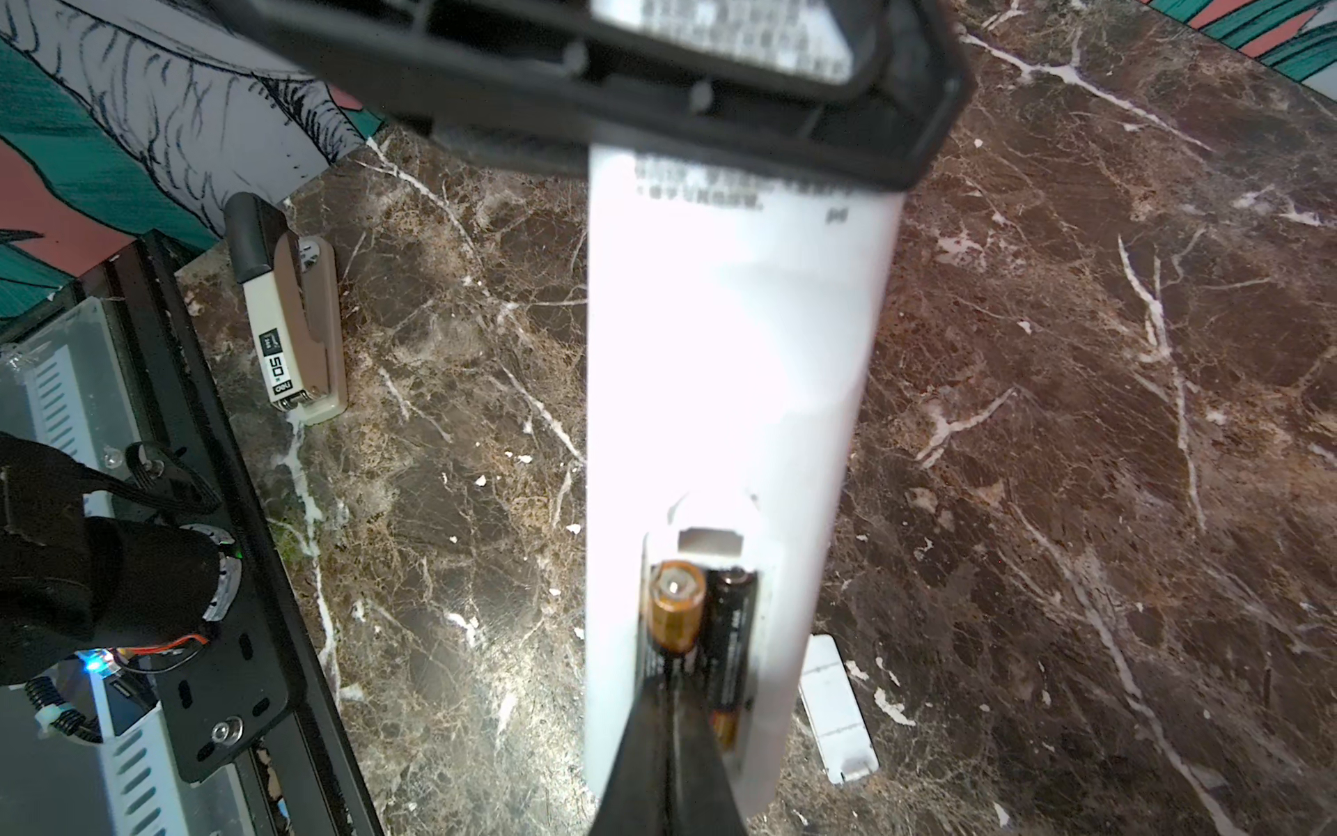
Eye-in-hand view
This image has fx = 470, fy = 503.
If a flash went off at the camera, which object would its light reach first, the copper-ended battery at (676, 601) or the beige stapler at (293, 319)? the copper-ended battery
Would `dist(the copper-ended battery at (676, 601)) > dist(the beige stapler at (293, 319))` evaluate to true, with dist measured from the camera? no
